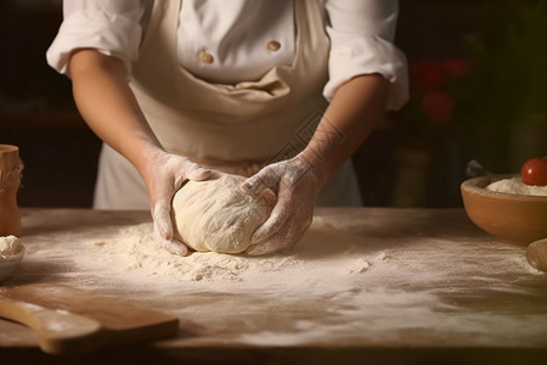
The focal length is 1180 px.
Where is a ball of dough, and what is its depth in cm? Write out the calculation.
Position in the image: (219, 213)
Opposite edges: (173, 218), (271, 208)
Apparent size = sqrt((271 - 173)**2 + (218 - 208)**2) = 99 px
Actual size ~ 16.5 cm
Distance from the camera = focal length * actual size / apparent size = 1180 * 16.5 / 99 = 196.7 cm
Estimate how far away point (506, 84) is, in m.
2.910
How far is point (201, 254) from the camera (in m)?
1.982
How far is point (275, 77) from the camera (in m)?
2.378
